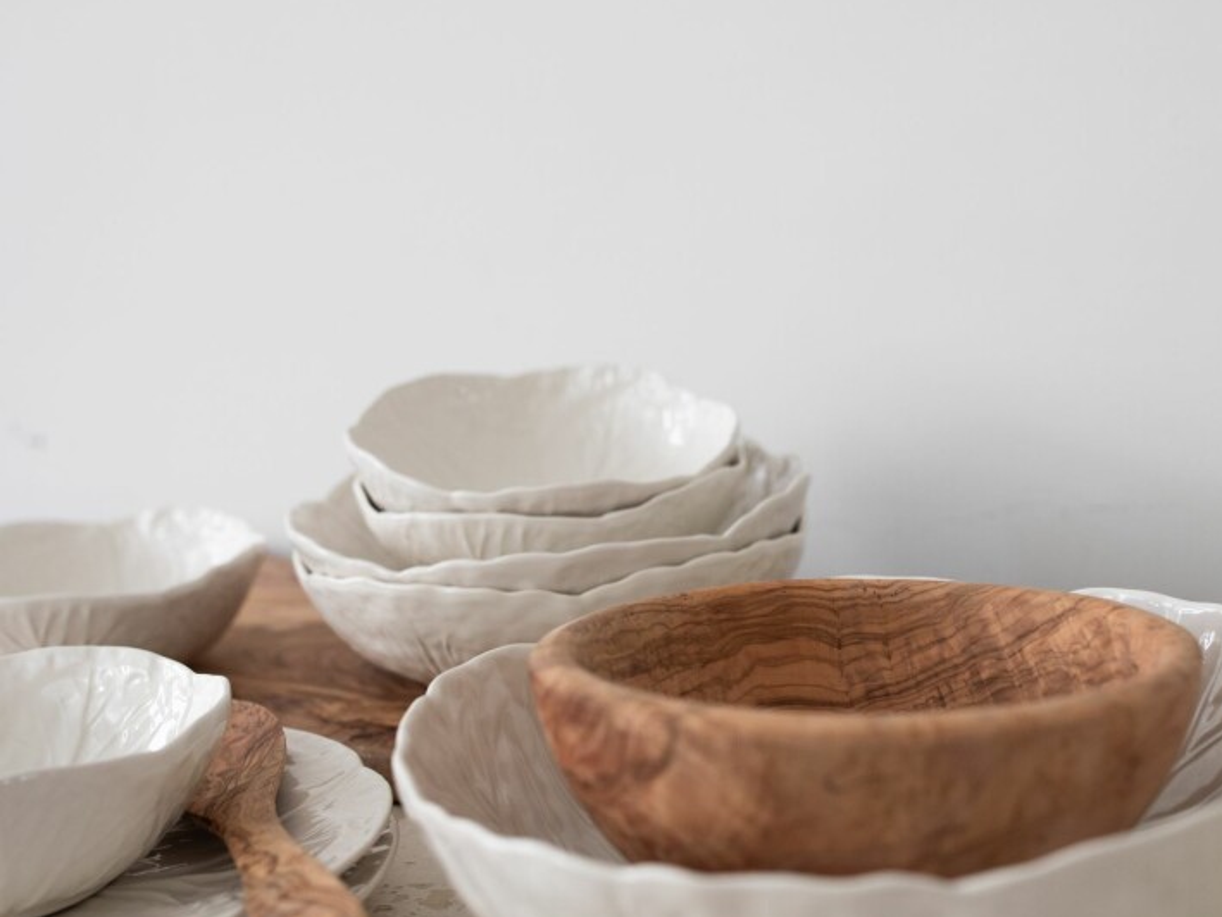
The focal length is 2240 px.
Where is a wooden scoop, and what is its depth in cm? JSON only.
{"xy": [274, 860], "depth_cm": 77.2}
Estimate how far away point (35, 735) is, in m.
0.90
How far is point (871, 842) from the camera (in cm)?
66.8
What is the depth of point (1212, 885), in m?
0.66
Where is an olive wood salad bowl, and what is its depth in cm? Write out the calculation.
Pixel: (862, 724)
Edges: (547, 729), (1193, 709)
Span in the image = √((1193 - 547)² + (729 - 709)²) = 646 px
Physical span ≈ 20.1 cm
Depth = focal length × physical span / span in the image = 2240 × 20.1 / 646 = 69.7 cm
